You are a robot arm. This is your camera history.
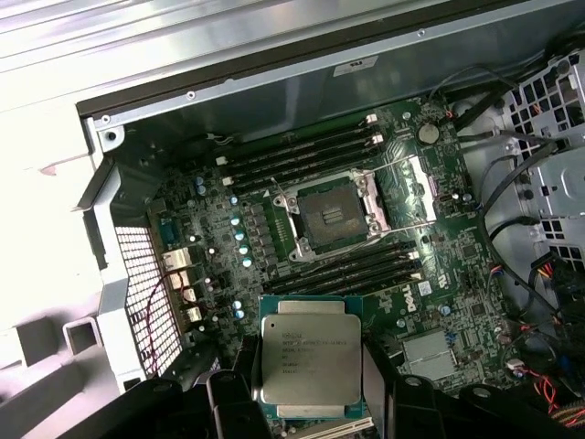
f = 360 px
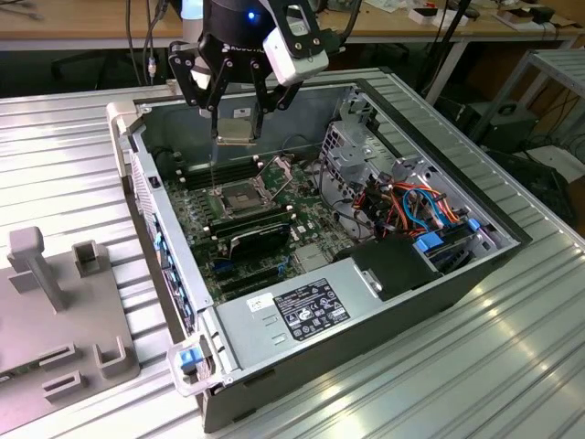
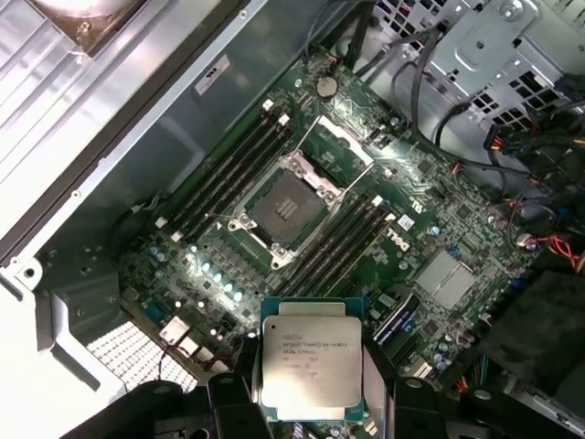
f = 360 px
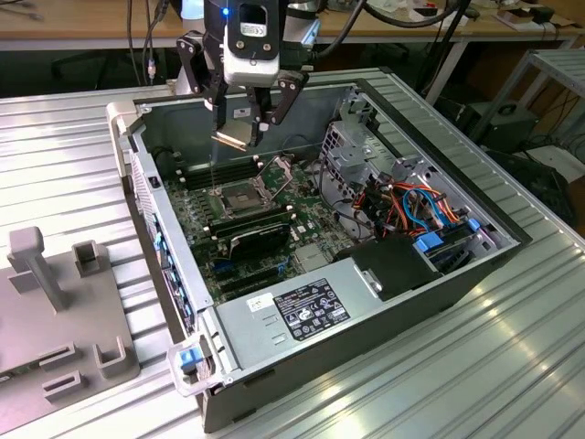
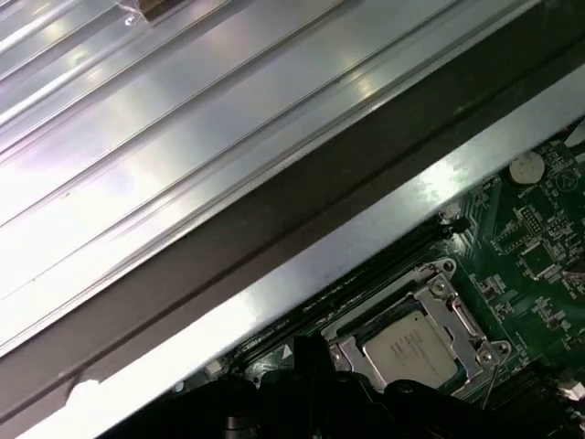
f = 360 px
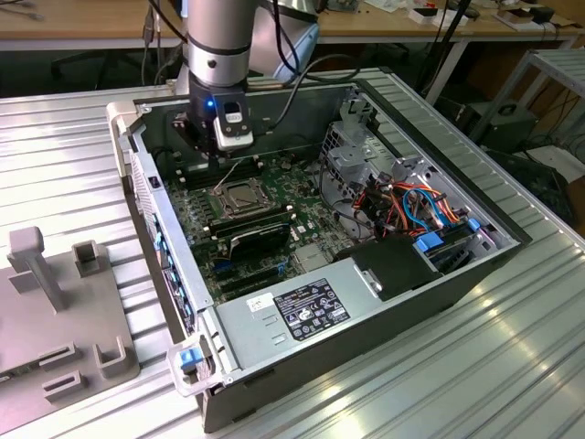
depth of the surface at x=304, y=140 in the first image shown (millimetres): 353
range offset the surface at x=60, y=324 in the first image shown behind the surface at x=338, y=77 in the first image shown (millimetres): 105
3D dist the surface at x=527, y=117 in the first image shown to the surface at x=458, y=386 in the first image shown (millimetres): 271
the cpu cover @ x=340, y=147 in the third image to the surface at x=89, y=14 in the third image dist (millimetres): 285
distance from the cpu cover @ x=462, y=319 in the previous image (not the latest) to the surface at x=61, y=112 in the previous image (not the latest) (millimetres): 270
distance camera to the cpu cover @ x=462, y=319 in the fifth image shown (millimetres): 197
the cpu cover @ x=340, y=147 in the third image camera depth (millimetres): 352
